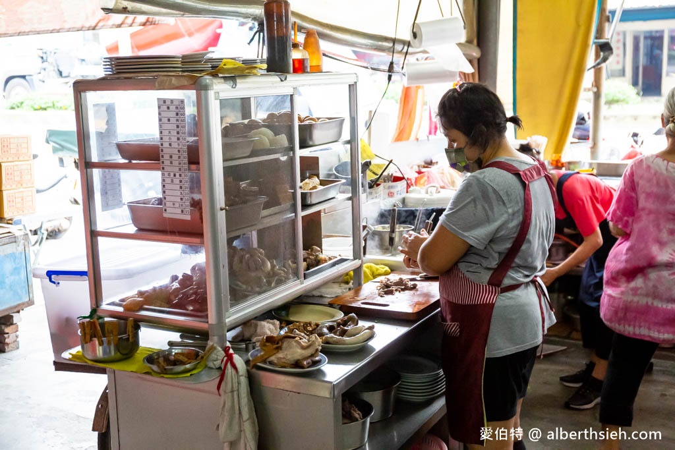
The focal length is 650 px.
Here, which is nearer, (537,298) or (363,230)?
(537,298)

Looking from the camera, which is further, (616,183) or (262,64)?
(616,183)

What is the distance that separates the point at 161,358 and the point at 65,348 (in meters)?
1.73

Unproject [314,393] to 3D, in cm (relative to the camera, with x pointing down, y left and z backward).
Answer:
(58, 8, -224)

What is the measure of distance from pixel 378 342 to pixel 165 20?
292 centimetres

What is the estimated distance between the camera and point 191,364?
7.68 feet

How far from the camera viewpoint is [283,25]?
8.71ft

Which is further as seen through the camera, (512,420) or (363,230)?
(363,230)

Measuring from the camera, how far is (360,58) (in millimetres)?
8188

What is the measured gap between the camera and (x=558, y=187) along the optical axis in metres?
4.04

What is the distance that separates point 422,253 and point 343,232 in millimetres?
782

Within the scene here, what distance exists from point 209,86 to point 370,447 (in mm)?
1531

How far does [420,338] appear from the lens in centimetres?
347

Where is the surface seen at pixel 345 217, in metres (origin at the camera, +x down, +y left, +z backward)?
(-0.04, -0.04, -3.28)

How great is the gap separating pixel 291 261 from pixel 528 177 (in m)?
1.02

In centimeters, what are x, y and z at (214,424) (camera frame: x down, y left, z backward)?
(73, 45, -239)

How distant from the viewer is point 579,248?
3.97 meters

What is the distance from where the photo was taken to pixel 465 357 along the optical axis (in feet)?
8.46

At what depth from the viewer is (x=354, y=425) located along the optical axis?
2.44m

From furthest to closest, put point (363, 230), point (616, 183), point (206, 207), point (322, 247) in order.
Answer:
point (616, 183) → point (363, 230) → point (322, 247) → point (206, 207)

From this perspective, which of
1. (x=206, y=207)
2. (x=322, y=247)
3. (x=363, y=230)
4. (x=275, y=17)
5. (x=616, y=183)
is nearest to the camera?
(x=206, y=207)

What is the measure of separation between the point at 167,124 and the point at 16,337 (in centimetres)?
394

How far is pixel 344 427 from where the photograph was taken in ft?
7.89
